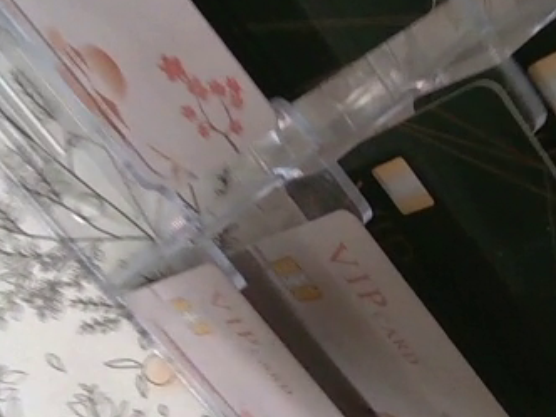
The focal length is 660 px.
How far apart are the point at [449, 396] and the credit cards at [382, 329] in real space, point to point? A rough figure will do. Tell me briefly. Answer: roughly 0.02 metres
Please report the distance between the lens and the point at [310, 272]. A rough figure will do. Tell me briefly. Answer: Around 0.13 metres.
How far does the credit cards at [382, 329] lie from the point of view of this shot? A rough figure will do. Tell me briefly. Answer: Around 0.13 metres.
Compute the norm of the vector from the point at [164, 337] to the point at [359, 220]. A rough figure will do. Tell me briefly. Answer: Around 0.08 metres.
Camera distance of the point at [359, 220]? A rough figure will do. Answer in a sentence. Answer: I'd say 0.12 metres.
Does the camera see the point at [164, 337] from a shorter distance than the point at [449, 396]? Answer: no
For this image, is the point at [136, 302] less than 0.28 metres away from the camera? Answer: yes
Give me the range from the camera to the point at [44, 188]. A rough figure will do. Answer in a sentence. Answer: It's about 0.17 metres away.
